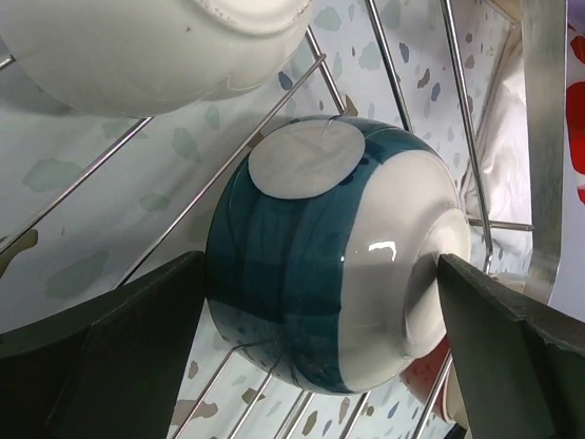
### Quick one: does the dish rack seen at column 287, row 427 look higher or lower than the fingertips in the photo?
The dish rack seen at column 287, row 427 is lower in the photo.

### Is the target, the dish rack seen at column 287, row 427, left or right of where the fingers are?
I'm going with left.

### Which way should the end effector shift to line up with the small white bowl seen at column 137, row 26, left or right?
Left, that's it.

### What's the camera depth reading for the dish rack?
The dish rack sits about 24.7 cm away.

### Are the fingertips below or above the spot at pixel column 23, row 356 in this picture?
The fingertips appear above the spot at pixel column 23, row 356 in the picture.

